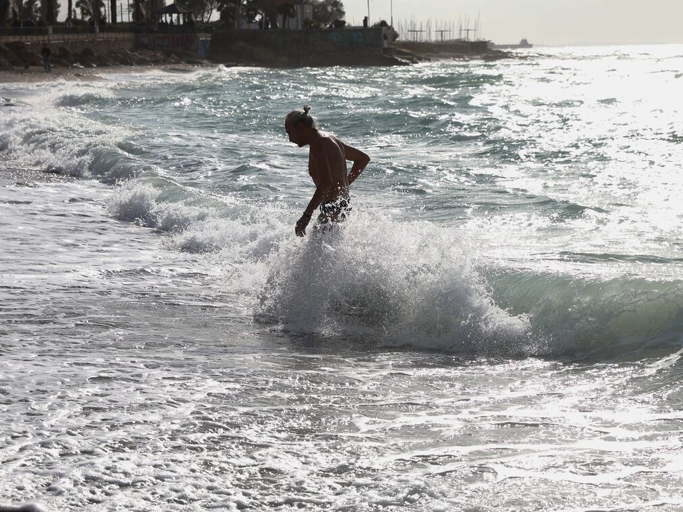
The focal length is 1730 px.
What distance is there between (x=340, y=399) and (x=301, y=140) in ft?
10.7

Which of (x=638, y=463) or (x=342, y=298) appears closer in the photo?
(x=638, y=463)

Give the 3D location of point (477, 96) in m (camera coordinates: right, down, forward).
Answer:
(4.46, -5.22, 56.82)

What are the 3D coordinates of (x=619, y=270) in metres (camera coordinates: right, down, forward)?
(2.06, 0.11, 12.87)

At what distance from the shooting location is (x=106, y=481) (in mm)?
6704

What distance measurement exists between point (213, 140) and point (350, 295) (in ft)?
73.4

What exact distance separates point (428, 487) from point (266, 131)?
108 ft

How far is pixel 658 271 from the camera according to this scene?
41.9ft

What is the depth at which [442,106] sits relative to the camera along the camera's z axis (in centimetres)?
4902

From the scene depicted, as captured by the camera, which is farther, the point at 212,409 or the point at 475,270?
the point at 475,270

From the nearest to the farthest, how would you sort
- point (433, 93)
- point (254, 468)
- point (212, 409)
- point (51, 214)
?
point (254, 468) → point (212, 409) → point (51, 214) → point (433, 93)

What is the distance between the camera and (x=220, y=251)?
16.4 metres

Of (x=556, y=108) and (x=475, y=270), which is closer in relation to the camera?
(x=475, y=270)

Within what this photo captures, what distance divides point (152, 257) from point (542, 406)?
7.88 meters

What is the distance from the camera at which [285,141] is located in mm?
34586

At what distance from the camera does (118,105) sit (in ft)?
181

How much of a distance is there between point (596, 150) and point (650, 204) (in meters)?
10.1

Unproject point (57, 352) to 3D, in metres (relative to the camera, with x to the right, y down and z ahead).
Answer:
(-1.62, 0.55, 9.90)

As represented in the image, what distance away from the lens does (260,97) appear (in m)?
64.2

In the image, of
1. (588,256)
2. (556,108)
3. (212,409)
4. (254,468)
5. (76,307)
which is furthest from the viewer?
(556,108)

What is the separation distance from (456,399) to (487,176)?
51.3ft

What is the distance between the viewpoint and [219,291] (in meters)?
13.5

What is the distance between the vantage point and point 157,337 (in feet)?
35.5
